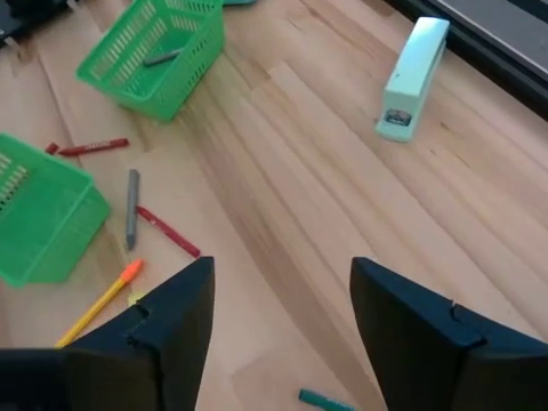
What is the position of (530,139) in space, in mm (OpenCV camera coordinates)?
(217, -56, 327)

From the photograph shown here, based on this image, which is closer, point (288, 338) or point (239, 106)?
point (288, 338)

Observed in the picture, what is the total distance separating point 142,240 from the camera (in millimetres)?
353

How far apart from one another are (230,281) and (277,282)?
0.138 feet

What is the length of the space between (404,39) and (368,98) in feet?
0.278

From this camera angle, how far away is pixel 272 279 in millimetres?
315

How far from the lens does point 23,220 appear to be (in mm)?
386

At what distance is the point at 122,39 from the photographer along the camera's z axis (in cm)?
42.1

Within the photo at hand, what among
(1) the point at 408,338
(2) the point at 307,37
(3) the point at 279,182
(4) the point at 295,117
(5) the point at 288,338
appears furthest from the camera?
(2) the point at 307,37

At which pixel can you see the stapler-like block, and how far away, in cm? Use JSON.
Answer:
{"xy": [410, 75], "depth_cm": 31.4}

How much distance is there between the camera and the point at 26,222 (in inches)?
15.12

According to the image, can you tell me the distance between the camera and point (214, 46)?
41.9 cm

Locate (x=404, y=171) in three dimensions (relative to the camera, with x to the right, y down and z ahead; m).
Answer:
(0.115, -0.030, 0.335)

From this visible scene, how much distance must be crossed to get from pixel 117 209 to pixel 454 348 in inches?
14.37

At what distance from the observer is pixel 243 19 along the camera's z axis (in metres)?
0.455

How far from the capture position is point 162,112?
15.27 inches

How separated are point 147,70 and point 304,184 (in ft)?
0.835

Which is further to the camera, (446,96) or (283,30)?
(283,30)
